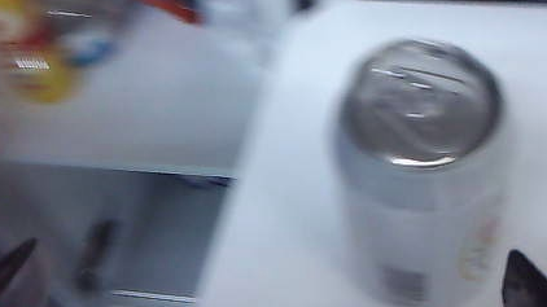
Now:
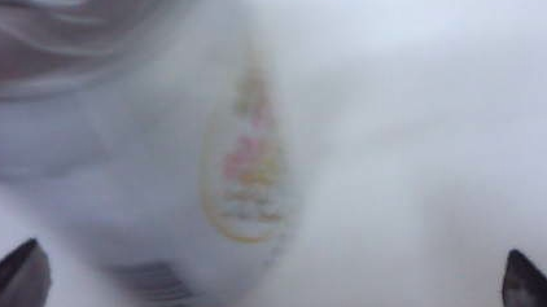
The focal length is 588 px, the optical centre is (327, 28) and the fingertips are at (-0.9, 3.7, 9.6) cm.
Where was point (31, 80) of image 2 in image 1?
[399, 155]
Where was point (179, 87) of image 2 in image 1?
[478, 185]
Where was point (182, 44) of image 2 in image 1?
[484, 159]
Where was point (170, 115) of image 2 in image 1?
[468, 199]
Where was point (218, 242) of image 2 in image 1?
[455, 276]
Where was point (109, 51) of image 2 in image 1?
[443, 151]
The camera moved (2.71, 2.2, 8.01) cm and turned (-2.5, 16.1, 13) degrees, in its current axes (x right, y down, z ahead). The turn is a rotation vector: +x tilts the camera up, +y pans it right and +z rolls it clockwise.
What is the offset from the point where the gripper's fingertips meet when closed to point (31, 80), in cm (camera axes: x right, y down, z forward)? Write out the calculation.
Match in image 1: (399, 155)
Lens distortion: small
With the camera's turn undone = (399, 155) rotated by (2.5, -16.1, -13) degrees = (258, 128)
Parallax in x = 258 − 31 = 227 px
Pixels from centre = 258 − 327 = -69 px
Depth = (focal length × move right − pixels from centre × move ahead) ÷ parallax = (588 × 2.71 − (-69) × 8.01) ÷ 227 = (1593.48 − (-552.69)) ÷ 227 = 2146.17 ÷ 227 = 9.5 cm
Right of the camera = (x − centre x) × depth ÷ focal length = (31 − 327) × 9.5 ÷ 588 = -4.8 cm
Down from the camera = (y − centre y) × depth ÷ focal length = (80 − 28) × 9.5 ÷ 588 = 0.8 cm
From the fingertips = (right, down, depth) − fingertips = (-4.8, 0.8, 9.5) − (-0.9, 3.7, 9.6) = (-3.9, -2.9, -0.1) cm
Would the fingertips close on that exact spot? no
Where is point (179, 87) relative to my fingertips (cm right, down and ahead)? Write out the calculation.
Match in image 1: (478, 185)
Lens distortion: small
With the camera's turn undone = (478, 185) rotated by (2.5, -16.1, -13) degrees = (337, 135)
Parallax in x = 337 − 179 = 158 px
Pixels from centre = 337 − 327 = 10 px
Depth = (focal length × move right − pixels from centre × move ahead) ÷ parallax = (588 × 2.71 − 10 × 8.01) ÷ 158 = (1593.48 − 80.1) ÷ 158 = 1513.38 ÷ 158 = 9.6 cm
Right of the camera = (x − centre x) × depth ÷ focal length = (179 − 327) × 9.6 ÷ 588 = -2.4 cm
Down from the camera = (y − centre y) × depth ÷ focal length = (87 − 28) × 9.6 ÷ 588 = 1.0 cm
From the fingertips = (right, down, depth) − fingertips = (-2.4, 1.0, 9.6) − (-0.9, 3.7, 9.6) = (-1.5, -2.7, 0.0) cm
Would the fingertips close on that exact spot? no
